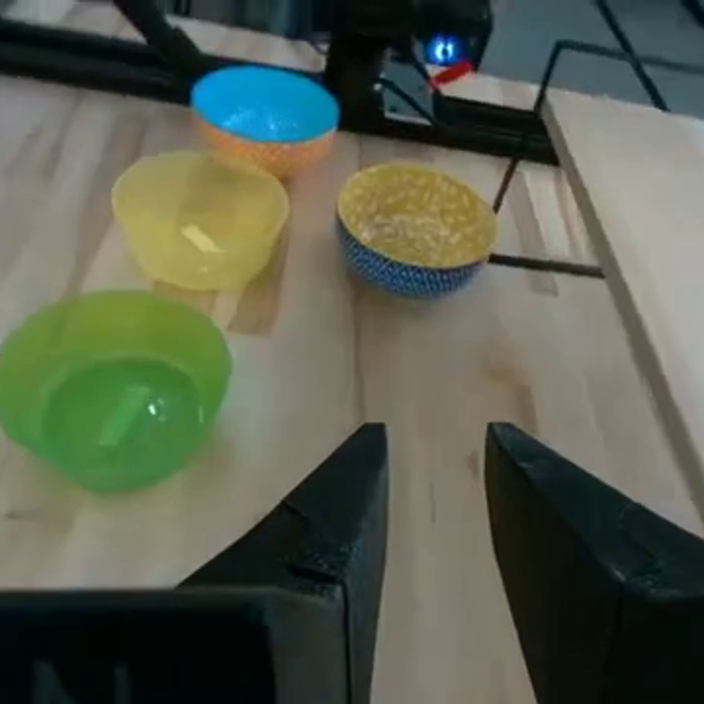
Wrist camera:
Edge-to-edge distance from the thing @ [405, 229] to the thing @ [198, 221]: 0.036 m
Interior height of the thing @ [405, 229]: 0.048 m
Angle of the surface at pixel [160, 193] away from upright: 48°
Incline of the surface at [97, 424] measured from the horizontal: 0°
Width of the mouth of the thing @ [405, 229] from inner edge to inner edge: 0.118 m
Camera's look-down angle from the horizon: 48°
